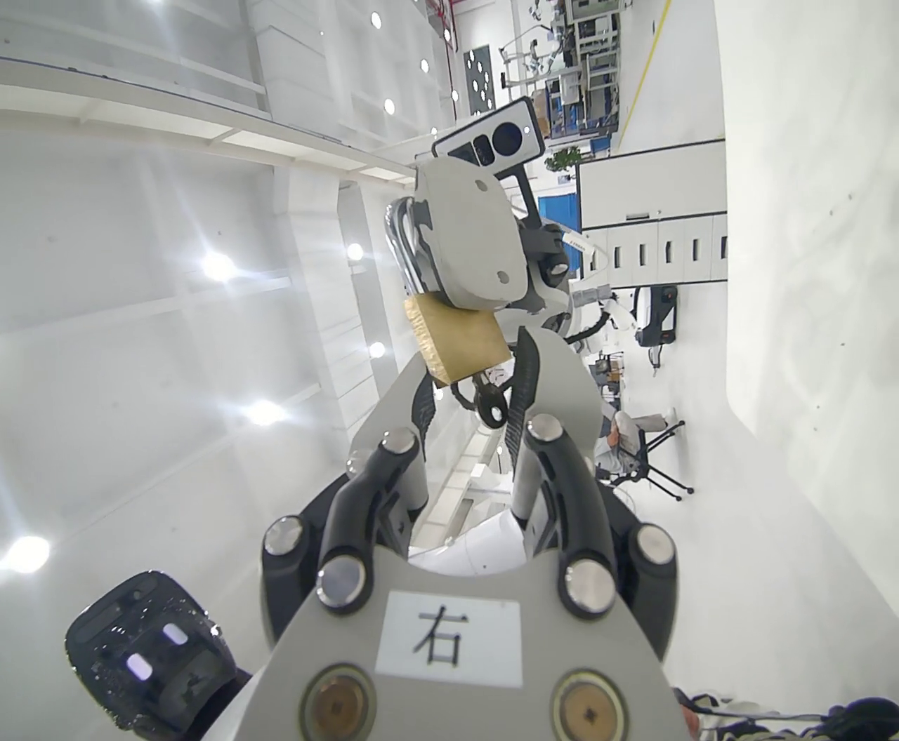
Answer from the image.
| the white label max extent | 0.9 in |
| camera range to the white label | 2.0 in |
